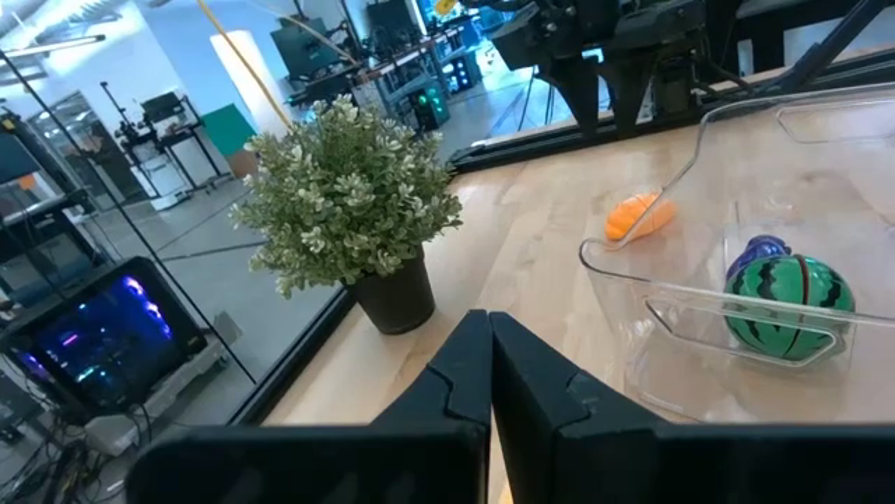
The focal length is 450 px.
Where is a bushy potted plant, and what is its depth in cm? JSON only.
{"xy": [350, 203], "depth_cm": 33.4}
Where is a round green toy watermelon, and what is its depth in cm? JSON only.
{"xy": [793, 279], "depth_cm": 24.5}
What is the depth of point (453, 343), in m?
0.087
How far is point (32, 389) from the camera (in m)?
2.083
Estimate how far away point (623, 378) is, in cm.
31.1
